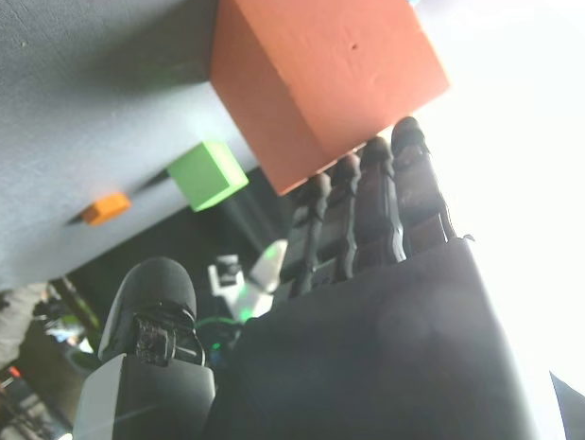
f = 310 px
Estimate how far the spot at column 255, row 220 lies from the spot at column 270, row 46 in the physical scene. -> 32.1 inches
Say how far the spot at column 383, row 113 is from the spot at column 369, row 60. -> 1.1 inches
Of the spot at column 369, row 60 and the spot at column 255, row 220, is the latter farther from the camera? -> yes
Check whether the distance from the camera to the spot at column 383, row 113 is below 3 inches. -> no
Is the spot at column 414, row 61 further away from the camera than the spot at column 270, row 46? -> yes
Please tell me the depth of the spot at column 350, row 129 as seen from the camera. -> 6.6 inches
Please give distance of the spot at column 309, row 72 from the spot at column 350, row 129. -> 1.4 inches
